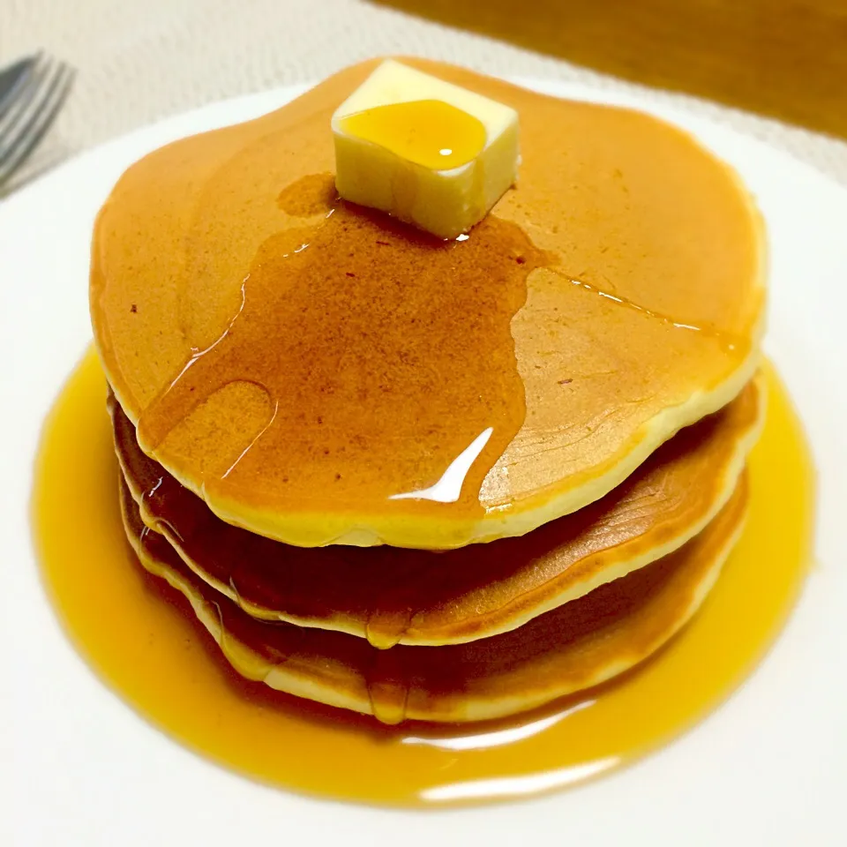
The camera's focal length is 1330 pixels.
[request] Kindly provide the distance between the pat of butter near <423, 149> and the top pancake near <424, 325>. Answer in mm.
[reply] 33mm
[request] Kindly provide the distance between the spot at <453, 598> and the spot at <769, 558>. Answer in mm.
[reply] 79mm
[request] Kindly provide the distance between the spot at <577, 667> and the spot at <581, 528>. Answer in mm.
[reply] 29mm
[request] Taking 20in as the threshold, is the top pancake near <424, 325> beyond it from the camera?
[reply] nope
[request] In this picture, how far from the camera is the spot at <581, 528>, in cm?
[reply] 23.9cm
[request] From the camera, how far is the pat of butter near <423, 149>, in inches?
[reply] 9.6in
